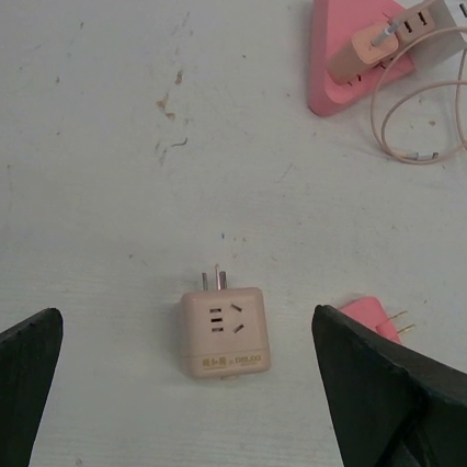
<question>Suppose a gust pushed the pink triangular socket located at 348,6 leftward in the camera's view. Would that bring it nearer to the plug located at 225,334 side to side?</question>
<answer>yes</answer>
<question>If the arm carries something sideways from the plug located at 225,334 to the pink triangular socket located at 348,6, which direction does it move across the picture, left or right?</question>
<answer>right</answer>
